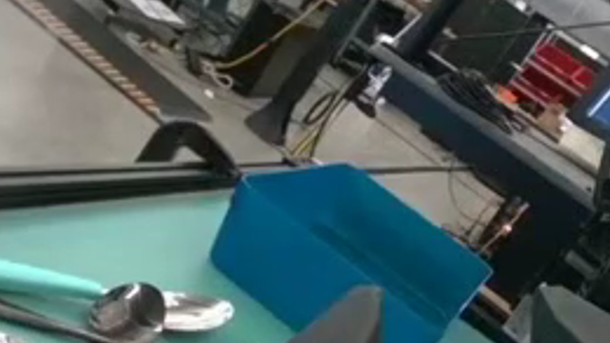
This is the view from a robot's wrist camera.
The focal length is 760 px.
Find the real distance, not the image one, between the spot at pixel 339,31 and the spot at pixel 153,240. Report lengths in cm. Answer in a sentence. The straight-line distance between the spot at pixel 339,31 and the spot at pixel 153,240 is 350.3 cm.
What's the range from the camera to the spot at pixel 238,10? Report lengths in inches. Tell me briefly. The spot at pixel 238,10 sits 181.7 in from the camera.
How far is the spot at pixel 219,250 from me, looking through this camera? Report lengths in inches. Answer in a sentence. The spot at pixel 219,250 appears at a camera distance of 22.2 in.
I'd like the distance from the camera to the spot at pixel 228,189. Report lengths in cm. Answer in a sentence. In this image, the depth of the spot at pixel 228,189 is roughly 70.4 cm.
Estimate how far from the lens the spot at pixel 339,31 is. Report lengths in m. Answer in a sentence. From the viewpoint of this photo, the spot at pixel 339,31 is 3.953 m away.
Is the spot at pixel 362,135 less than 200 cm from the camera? No
